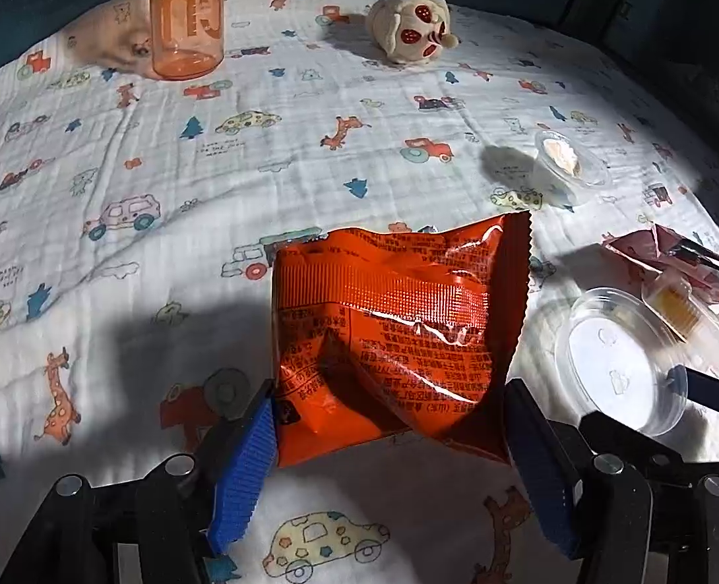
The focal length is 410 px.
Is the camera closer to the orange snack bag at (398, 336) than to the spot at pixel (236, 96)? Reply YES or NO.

YES

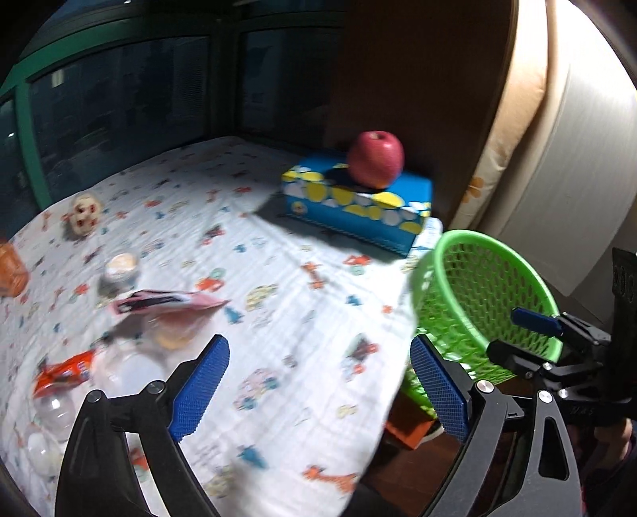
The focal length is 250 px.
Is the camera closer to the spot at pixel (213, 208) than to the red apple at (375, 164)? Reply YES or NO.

NO

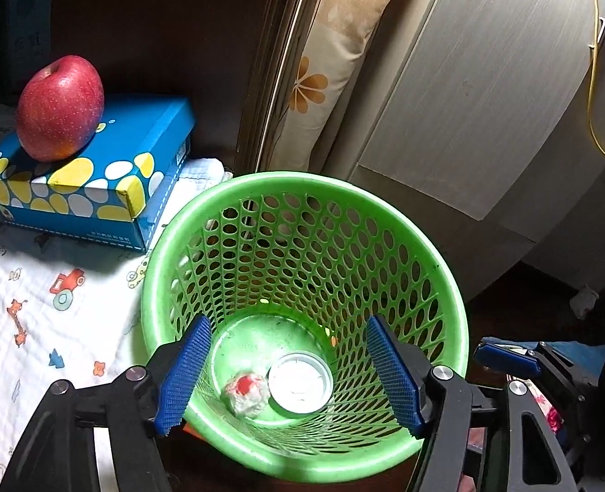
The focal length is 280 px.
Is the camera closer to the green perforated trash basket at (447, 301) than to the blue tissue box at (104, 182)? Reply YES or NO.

NO

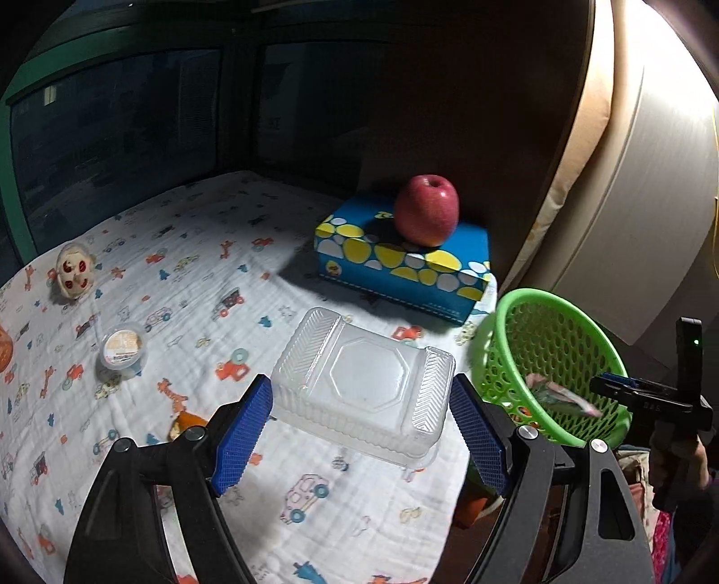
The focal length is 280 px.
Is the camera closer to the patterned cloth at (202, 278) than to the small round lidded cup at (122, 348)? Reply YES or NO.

NO

